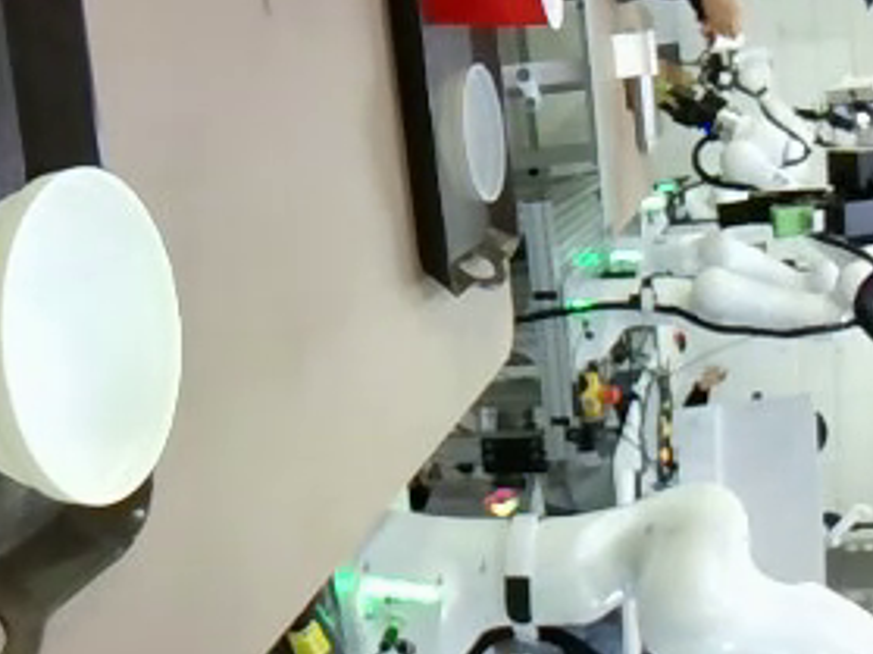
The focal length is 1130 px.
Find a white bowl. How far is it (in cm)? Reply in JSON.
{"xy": [61, 339], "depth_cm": 37.0}
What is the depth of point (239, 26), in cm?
62.0
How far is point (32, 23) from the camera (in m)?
0.407
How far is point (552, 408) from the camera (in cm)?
291.6
